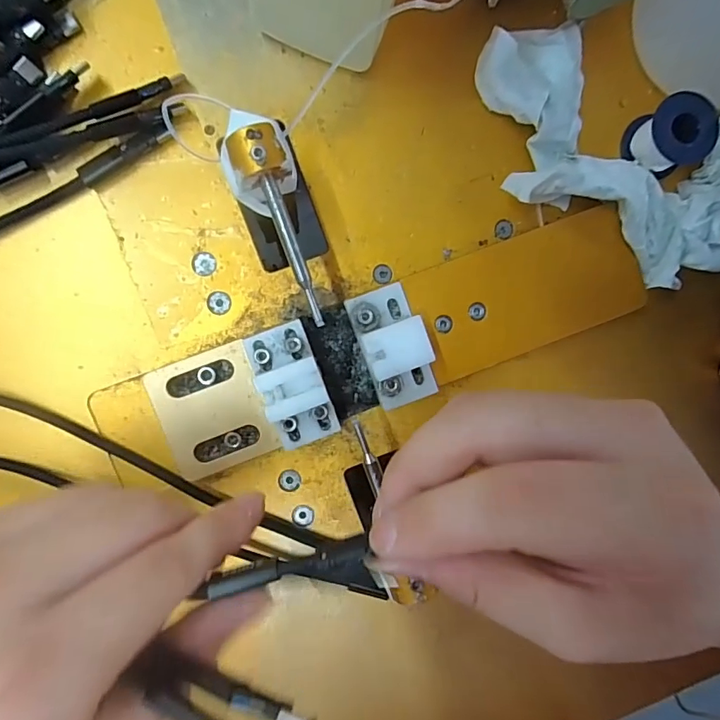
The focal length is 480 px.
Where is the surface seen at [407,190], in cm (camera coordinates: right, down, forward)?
(2.1, -7.6, 21.5)

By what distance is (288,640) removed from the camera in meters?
0.222

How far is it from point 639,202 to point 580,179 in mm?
29

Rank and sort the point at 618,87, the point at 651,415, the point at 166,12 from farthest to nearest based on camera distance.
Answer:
the point at 618,87 → the point at 166,12 → the point at 651,415

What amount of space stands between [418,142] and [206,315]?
122mm

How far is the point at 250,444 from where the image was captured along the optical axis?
0.682 feet

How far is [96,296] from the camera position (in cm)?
20.4

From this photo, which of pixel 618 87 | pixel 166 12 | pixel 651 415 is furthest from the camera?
pixel 618 87

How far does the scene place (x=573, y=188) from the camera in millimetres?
203

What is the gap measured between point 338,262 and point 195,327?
6.9cm

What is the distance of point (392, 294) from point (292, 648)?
0.555 ft

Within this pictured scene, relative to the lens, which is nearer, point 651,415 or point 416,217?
point 651,415

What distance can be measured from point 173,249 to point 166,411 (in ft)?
0.228

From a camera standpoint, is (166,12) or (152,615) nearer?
(152,615)

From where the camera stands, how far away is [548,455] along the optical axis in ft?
0.371

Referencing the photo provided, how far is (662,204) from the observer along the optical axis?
0.215m

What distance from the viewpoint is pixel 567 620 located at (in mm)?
121

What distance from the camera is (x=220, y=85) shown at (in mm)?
203

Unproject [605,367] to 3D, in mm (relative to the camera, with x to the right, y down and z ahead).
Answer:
(119, 4, 231)

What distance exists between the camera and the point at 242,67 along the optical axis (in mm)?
204

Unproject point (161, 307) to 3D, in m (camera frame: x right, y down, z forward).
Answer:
(-0.086, -0.023, 0.206)

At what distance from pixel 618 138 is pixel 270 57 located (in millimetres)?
163

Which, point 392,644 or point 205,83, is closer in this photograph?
point 205,83
